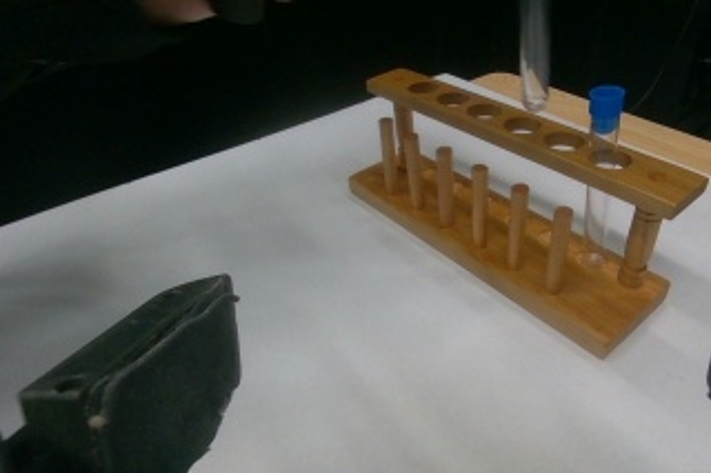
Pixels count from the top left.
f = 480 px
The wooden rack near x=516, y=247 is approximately 10 centimetres in width.
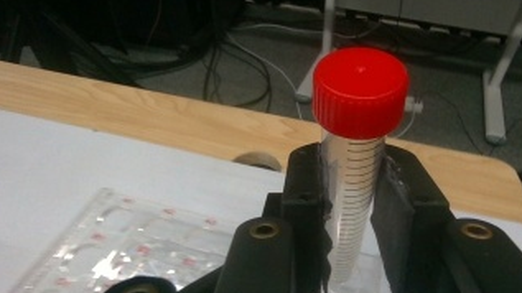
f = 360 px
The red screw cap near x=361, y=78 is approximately 2 centimetres in width.
